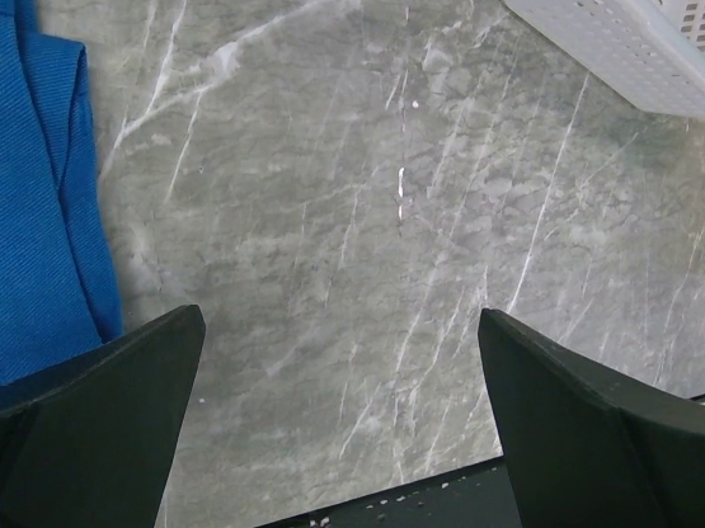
measured fingertip distance to the white basket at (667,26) (cm)	25.7
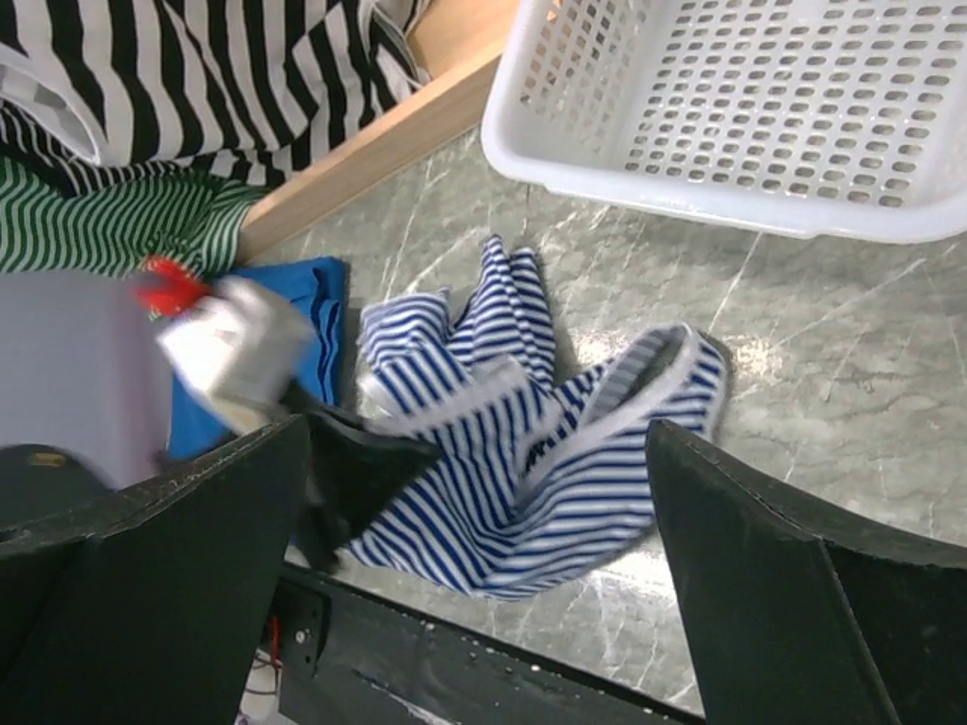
measured fingertip distance to the striped cloth at (535,497) (cm)	24.7
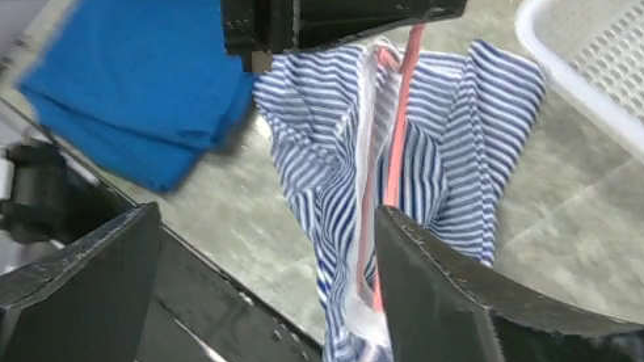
measured fingertip distance to the striped cloth at (475,102) (cm)	41.8
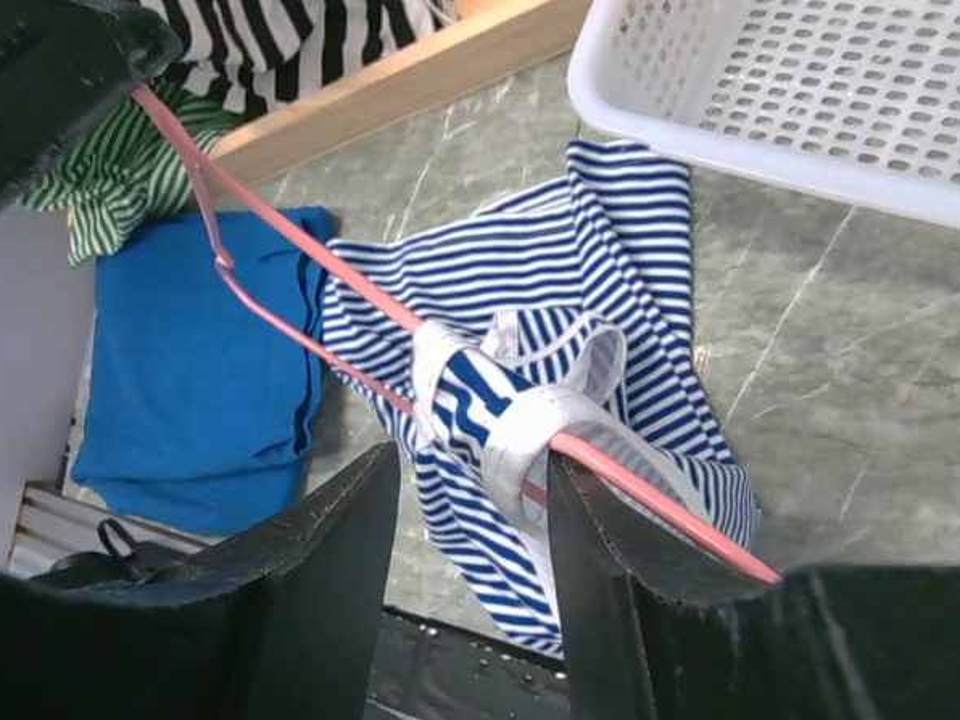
measured fingertip distance to the striped cloth at (561,285) (cm)	29.9
